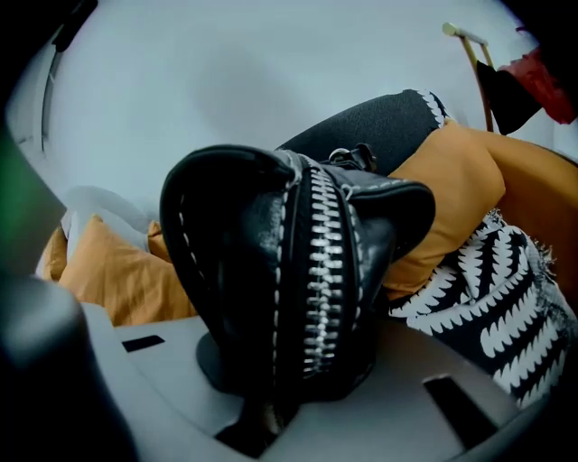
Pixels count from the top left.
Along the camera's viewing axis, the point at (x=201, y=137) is 274 mm out.
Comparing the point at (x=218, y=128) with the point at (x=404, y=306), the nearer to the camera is the point at (x=404, y=306).
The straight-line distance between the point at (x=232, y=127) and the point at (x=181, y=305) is 383 mm.
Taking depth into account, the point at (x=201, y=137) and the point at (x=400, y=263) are 490 mm apart.
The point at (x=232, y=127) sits 266 mm from the camera.
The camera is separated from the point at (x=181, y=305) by 172 mm.
